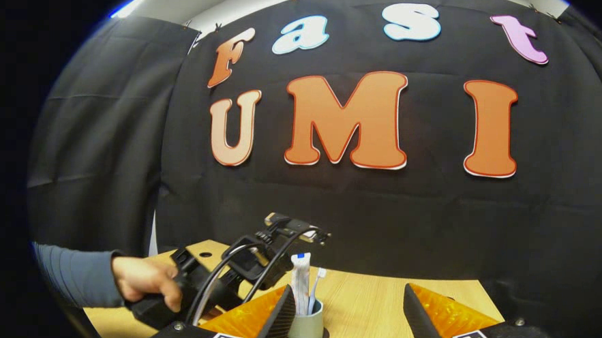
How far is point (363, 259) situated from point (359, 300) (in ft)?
0.51

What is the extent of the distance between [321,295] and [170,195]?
3.078 ft

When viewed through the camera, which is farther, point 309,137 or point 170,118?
point 170,118

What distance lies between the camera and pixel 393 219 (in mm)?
523

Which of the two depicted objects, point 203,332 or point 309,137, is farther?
point 309,137

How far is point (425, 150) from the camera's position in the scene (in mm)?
472

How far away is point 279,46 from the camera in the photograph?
0.67 meters

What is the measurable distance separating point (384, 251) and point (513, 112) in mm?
586

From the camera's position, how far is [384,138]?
518 millimetres

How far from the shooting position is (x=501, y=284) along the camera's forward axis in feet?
1.15

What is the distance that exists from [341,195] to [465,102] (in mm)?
447

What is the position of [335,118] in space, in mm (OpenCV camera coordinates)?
(90, -160, 577)

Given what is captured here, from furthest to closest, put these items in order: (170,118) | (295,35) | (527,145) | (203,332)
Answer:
(170,118) → (295,35) → (527,145) → (203,332)

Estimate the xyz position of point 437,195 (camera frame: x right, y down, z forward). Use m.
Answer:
(0.341, 0.071, 0.463)

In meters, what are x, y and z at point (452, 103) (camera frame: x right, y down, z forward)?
(0.364, -0.204, 0.426)

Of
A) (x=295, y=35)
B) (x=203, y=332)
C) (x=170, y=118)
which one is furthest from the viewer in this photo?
(x=170, y=118)

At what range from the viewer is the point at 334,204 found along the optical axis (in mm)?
601

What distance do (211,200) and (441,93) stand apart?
917mm

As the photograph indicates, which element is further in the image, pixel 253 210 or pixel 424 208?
pixel 253 210

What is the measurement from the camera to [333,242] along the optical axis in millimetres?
615

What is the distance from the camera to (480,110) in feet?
1.27

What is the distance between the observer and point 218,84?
2.645 ft

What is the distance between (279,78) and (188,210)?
0.77 meters
